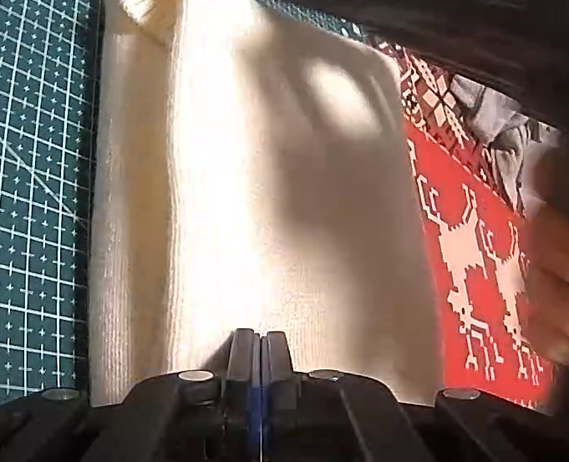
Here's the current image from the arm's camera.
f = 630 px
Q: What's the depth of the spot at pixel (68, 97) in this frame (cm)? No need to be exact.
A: It's 18 cm away.
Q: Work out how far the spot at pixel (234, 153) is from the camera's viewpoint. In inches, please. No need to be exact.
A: 7 in or so.
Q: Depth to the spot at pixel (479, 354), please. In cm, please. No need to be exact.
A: Around 41 cm.
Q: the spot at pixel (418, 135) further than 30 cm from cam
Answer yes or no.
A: yes
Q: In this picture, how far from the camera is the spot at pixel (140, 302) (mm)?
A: About 153 mm.
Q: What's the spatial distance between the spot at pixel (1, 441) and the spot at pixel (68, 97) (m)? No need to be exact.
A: approx 0.13 m
